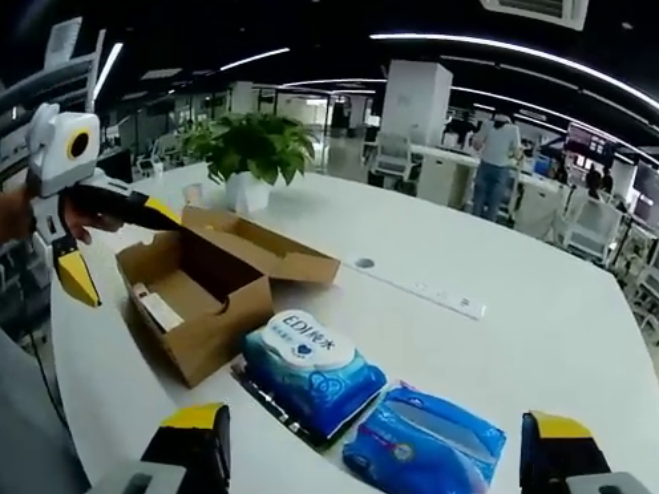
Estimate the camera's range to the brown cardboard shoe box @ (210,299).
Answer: 17.4 in.
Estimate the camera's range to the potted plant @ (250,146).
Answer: 28.1 in.
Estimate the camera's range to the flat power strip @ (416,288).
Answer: 19.2 in.
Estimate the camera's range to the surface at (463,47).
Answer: 140.0 in.
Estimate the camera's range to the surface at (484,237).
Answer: 29.4 in.
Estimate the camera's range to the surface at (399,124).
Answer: 201.3 in.
